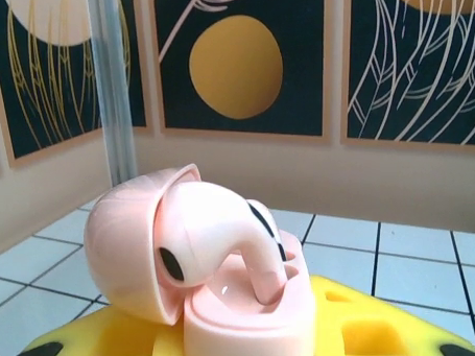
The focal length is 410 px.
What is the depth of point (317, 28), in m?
0.664
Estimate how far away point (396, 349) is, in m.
0.068
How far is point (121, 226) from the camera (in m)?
0.061
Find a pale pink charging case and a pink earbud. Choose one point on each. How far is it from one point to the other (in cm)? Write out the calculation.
Pale pink charging case: pixel (119, 223), depth ≈ 6.1 cm
Pink earbud: pixel (206, 222), depth ≈ 6.2 cm
Gap in the image plane ≈ 1.3 cm
Depth gap = 6.2 - 6.1 = 0.1 cm
Straight-line distance = √(gap in the image plane² + depth gap²) = √(1.3² + 0.1²) = 1.3 cm
